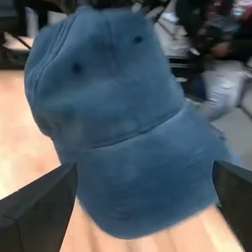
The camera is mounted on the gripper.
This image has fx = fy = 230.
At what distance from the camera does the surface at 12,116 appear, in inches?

It's about 17.6 in away.

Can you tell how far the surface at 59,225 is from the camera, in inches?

The surface at 59,225 sits about 3.3 in away.

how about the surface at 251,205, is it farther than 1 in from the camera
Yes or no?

yes

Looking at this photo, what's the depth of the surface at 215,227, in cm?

I'd say 37.5 cm.

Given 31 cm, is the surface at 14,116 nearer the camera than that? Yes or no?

no

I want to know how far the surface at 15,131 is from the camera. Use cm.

I'd estimate 42.1 cm.

